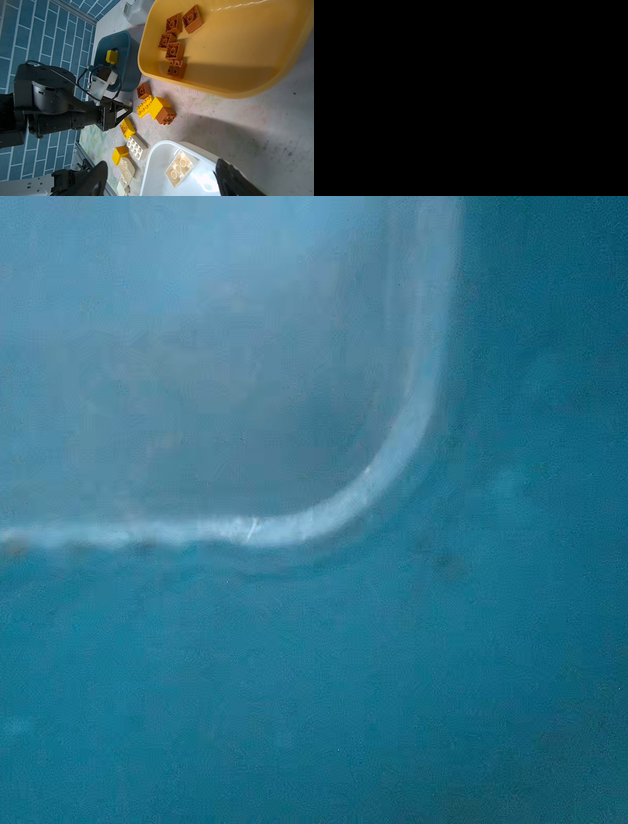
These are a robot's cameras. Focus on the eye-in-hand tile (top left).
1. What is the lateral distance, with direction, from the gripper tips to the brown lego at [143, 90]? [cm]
I'd say 4.0 cm to the left.
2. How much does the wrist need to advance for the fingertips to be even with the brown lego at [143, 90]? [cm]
About 22.1 cm.
